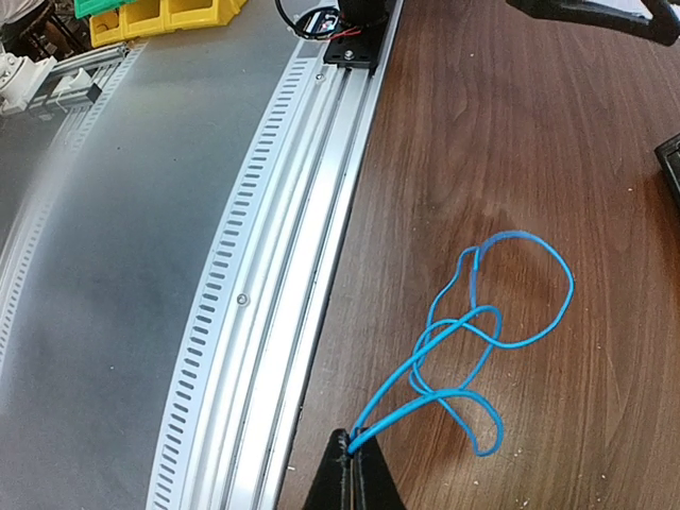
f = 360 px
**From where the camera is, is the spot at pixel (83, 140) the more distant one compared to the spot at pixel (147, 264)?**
yes

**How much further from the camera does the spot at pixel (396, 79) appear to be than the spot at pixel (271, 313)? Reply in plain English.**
Estimated 0.073 metres.

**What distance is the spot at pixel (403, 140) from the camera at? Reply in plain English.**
Close to 0.352 metres.

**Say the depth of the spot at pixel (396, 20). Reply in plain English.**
Roughly 0.427 metres from the viewpoint.

